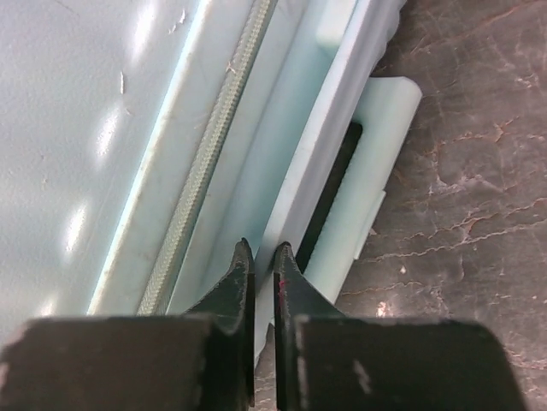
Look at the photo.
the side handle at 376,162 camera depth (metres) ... 0.180
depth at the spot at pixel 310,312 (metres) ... 0.078
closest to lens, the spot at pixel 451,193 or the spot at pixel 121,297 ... spot at pixel 121,297
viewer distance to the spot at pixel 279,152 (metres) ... 0.160
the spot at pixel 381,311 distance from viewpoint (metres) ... 0.197
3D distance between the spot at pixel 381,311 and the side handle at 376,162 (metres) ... 0.088
